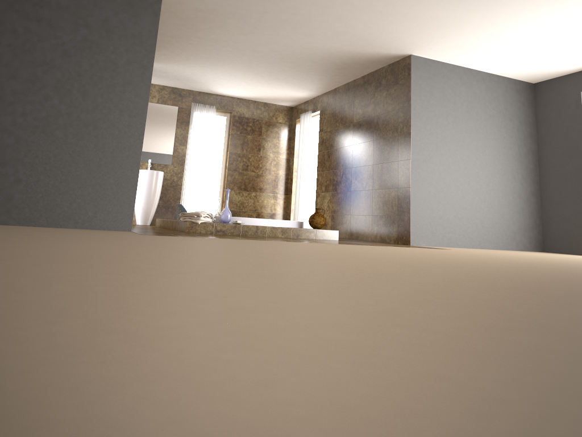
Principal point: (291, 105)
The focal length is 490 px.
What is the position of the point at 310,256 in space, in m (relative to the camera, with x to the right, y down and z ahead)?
(0.11, 0.83, 2.69)

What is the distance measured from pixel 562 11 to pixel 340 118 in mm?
3828

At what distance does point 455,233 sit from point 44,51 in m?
5.30

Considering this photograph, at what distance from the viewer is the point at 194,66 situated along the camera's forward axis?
25.5 ft

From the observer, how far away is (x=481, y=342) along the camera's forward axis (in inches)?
30.4

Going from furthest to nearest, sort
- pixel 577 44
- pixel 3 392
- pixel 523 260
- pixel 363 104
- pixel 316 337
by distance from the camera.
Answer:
pixel 363 104
pixel 577 44
pixel 523 260
pixel 316 337
pixel 3 392

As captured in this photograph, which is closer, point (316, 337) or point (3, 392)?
point (3, 392)

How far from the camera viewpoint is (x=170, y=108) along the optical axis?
354 inches

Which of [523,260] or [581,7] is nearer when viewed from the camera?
[523,260]

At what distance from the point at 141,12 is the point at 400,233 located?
4.13 m

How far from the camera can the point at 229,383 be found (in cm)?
50

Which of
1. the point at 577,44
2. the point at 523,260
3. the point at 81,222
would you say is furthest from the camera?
the point at 577,44

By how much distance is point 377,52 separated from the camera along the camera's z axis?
6.68 m

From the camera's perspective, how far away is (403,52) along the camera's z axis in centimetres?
662

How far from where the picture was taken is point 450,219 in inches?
252

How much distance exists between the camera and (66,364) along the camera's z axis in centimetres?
53

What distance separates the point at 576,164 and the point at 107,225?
6040 mm

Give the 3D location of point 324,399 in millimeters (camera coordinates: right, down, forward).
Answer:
(32, 284, 474)

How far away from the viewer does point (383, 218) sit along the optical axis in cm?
666

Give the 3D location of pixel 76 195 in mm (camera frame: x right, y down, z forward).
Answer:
(-2023, 848, 4632)

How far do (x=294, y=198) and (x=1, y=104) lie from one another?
5935 mm

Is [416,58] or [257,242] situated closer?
[257,242]

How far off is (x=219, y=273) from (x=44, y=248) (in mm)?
1003
